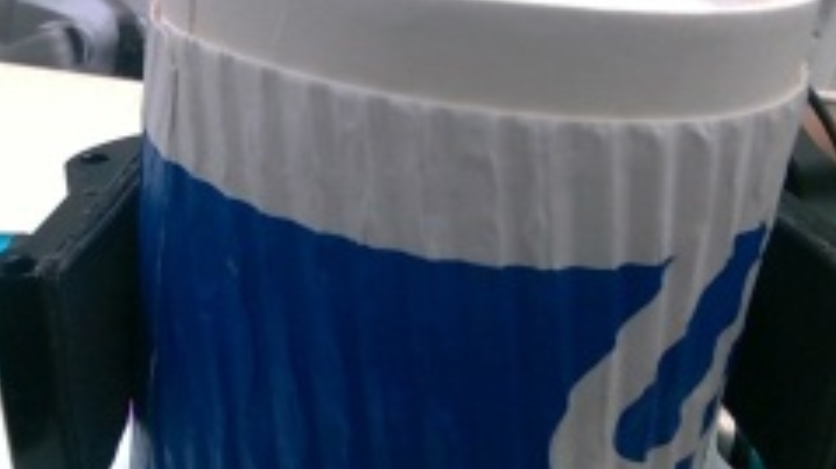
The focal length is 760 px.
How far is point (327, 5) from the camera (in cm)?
5.7
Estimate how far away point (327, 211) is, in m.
0.061
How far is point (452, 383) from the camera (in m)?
0.063
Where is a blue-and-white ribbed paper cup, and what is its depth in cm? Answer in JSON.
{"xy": [480, 78], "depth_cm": 5.6}
